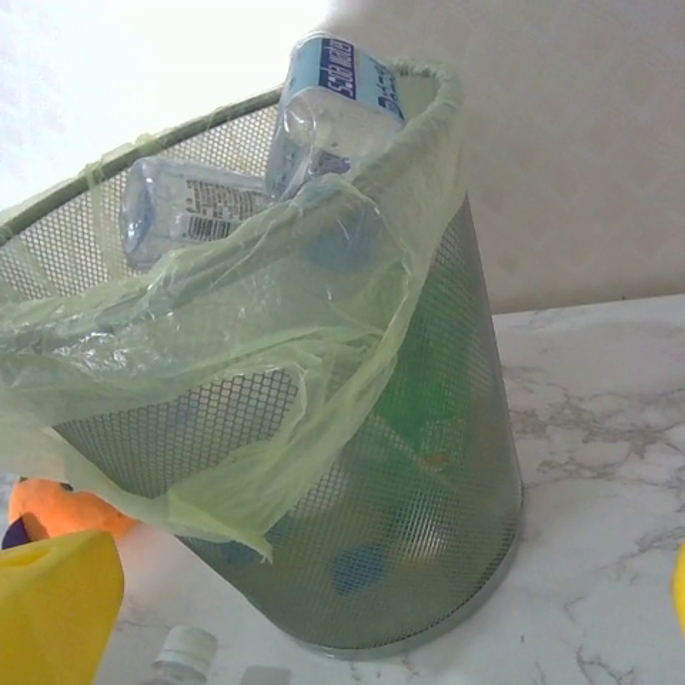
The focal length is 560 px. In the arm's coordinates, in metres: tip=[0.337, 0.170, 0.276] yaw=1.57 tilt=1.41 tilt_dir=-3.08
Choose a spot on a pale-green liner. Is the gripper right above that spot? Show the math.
Pale-green liner: at (344, 386)
Where the gripper would land: below the image
Offset right in the image ≈ -0.032 m
Offset up in the image ≈ 0.100 m
Image right, in the arm's axes = (cos(yaw), sin(yaw)) = (cos(1.57), sin(1.57)) = (0.001, 1.000)
Image up, in the arm's axes = (-sin(yaw), cos(yaw)) = (-1.000, 0.001)
Move = offset right * image right + offset up * image up = -0.032 * (0.001, 1.000) + 0.100 * (-1.000, 0.001) = (-0.100, -0.032) m
Target = tip + move = (0.337, 0.170) + (-0.100, -0.032) = (0.237, 0.138) m
Distance to move = sqrt((-0.100)^2 + (-0.032)^2) = 0.105 m
Lined up (within 0.02 m)? 0.105 >= 0.02, so no
